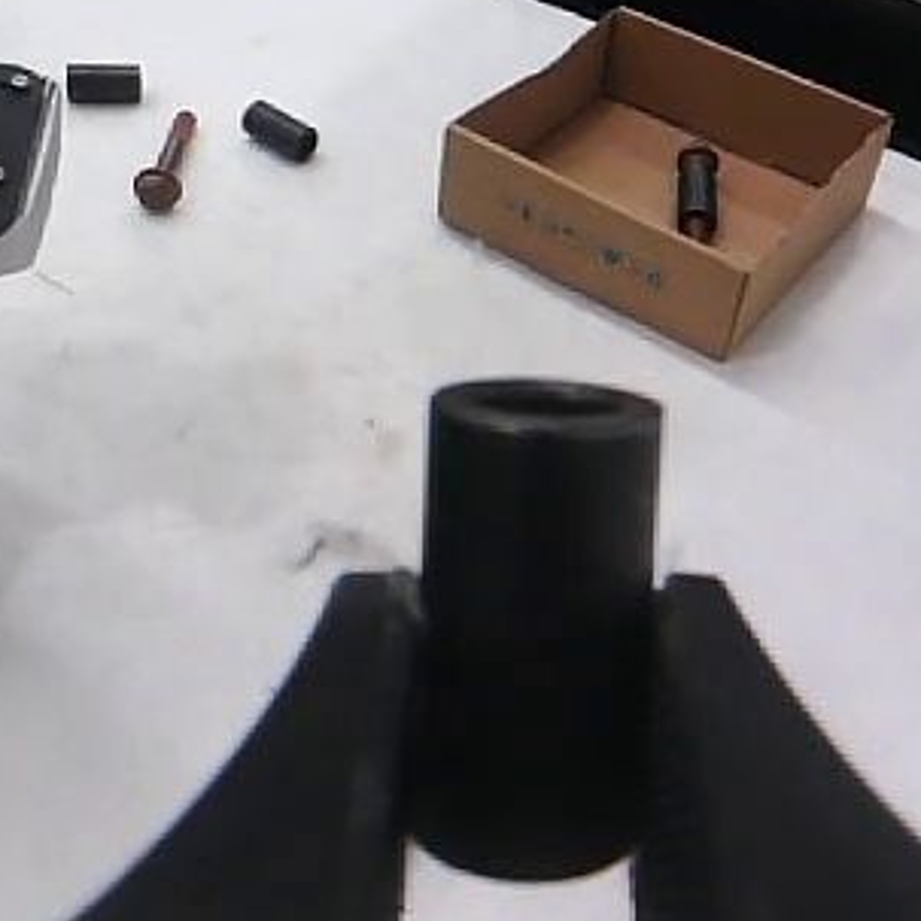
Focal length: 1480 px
Of the two ends of the x-interval covering the black sleeve at (539,481) and the bolt at (162,162), which, right or left, is set by the black sleeve at (539,481)?
right
A tight bounding box around the black sleeve at (539,481) must grow to also include the bolt at (162,162). Which side edge has to be pushed outward, the left or right one?
left
